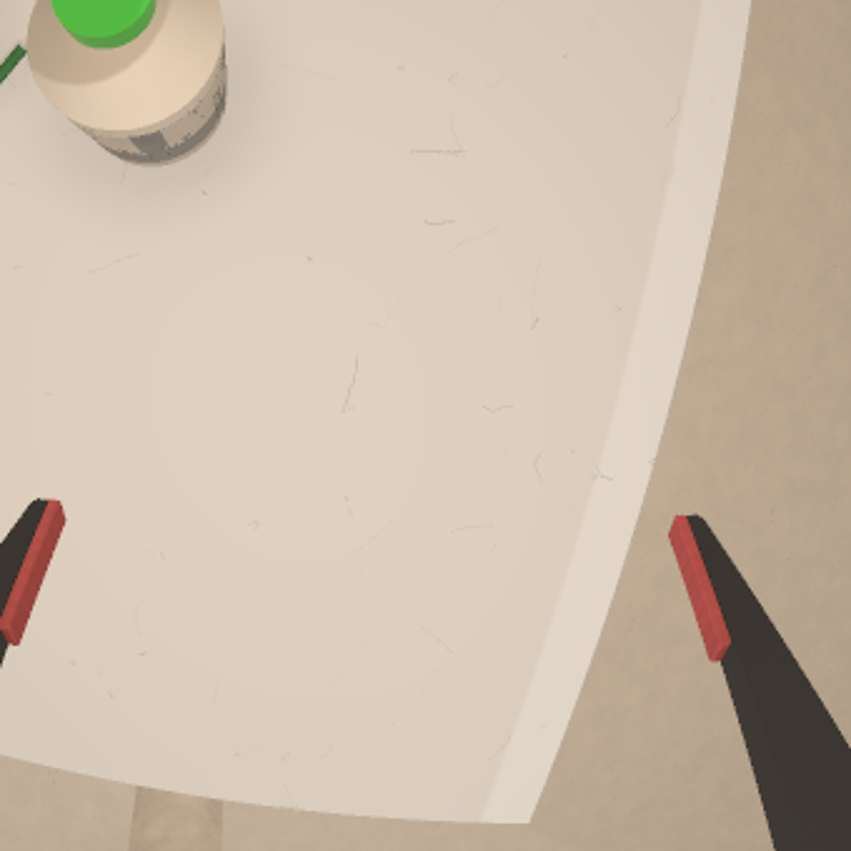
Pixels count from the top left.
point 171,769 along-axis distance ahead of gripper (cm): 11.5
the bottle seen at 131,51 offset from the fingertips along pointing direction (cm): 15.7
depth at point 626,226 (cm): 40.2
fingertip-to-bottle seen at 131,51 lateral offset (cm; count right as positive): -7.5
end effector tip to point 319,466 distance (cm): 27.7
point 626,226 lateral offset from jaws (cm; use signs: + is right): 12.8
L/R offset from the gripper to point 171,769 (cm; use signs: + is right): -11.6
